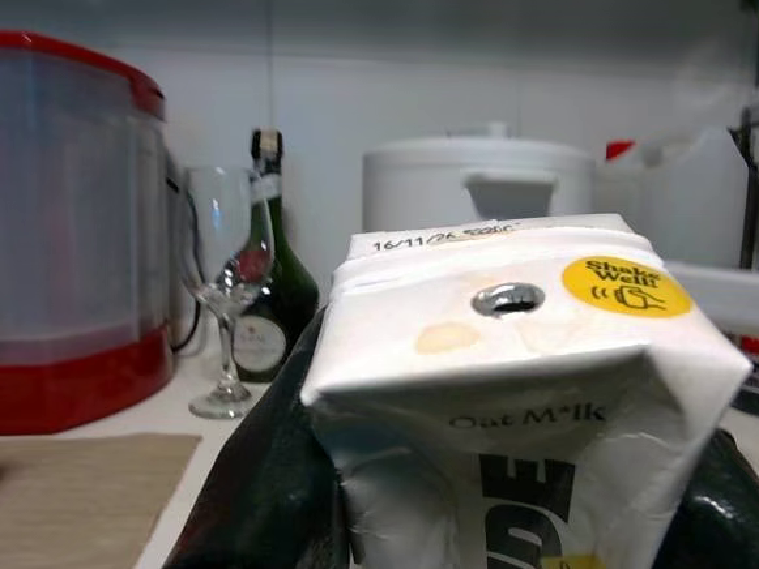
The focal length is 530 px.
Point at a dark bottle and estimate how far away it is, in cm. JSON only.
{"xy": [272, 279], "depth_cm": 47.8}
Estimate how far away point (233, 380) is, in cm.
44.6
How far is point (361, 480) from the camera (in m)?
0.063
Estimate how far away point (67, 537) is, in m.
0.252
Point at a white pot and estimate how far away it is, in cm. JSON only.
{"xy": [478, 196], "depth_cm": 36.3}
